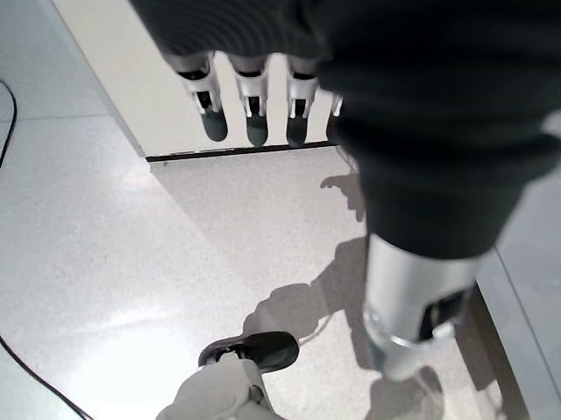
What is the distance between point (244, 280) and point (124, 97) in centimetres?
38.5

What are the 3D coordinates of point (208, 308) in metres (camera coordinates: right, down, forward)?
(-0.134, 0.150, 0.528)

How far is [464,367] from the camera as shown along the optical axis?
507mm

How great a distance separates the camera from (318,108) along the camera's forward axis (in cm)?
53.3

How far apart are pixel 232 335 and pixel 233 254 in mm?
161

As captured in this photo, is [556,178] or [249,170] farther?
[249,170]

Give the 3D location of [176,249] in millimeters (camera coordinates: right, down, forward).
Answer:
(-210, 37, 564)

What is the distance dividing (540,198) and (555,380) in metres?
0.28

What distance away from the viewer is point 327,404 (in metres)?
0.47

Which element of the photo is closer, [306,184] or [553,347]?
[553,347]

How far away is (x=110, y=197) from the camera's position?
0.59 meters

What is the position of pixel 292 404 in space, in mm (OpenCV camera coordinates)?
(27, 301, 473)

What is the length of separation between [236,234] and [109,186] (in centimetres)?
29.9

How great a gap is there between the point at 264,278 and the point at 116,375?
31.0cm

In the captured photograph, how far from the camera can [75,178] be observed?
60.0 cm

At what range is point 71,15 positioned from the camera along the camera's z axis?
0.33 m

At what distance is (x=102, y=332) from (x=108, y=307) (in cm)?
4.5

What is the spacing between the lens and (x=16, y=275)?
0.52m

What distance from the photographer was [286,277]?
1.838 ft

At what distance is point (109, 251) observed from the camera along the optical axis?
55.0cm

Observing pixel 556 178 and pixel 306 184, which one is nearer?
pixel 556 178
